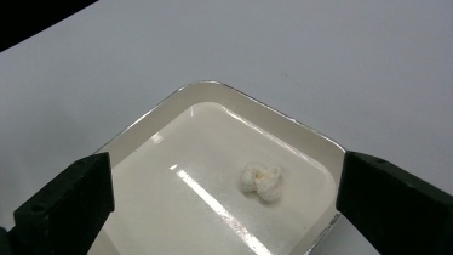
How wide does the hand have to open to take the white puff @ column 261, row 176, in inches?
0.9 inches
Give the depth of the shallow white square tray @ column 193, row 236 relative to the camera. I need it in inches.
6.3 inches
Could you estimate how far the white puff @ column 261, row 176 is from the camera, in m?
0.162 metres
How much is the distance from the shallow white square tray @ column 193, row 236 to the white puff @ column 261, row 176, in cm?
5.5 centimetres
